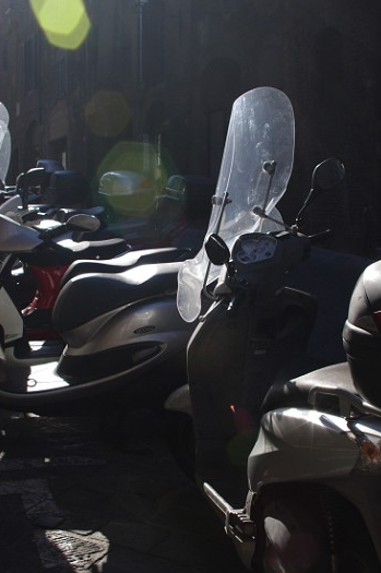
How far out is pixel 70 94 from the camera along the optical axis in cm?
2524

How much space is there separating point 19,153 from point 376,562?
1201 inches

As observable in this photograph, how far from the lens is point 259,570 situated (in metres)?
2.62

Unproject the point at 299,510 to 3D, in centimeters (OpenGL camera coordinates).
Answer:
(29, -60, -229)

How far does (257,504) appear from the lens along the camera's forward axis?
2481mm

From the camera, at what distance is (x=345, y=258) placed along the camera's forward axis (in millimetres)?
11637

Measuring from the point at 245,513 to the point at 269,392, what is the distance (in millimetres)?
367

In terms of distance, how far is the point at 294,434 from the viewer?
2.24 meters

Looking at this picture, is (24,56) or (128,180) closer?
(128,180)

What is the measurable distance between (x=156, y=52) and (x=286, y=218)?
19.9 ft

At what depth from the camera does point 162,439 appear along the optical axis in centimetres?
464

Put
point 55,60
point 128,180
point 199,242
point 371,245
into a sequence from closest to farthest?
point 199,242 < point 128,180 < point 371,245 < point 55,60

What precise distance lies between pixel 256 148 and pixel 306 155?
1052 centimetres

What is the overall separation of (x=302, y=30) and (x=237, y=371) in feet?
36.9

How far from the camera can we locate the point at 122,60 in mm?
21568

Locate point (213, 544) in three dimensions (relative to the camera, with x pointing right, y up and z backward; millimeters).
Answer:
(86, -973, -3226)

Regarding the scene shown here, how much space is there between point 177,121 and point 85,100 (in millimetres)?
6647

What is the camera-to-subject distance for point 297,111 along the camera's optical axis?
13528 millimetres

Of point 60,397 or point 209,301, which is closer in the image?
point 209,301

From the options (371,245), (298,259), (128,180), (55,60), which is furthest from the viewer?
(55,60)

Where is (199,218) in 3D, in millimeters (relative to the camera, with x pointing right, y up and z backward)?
(67, 525, -6612)

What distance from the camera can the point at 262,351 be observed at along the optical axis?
3058mm

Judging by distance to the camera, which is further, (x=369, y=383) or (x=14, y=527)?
(x=14, y=527)
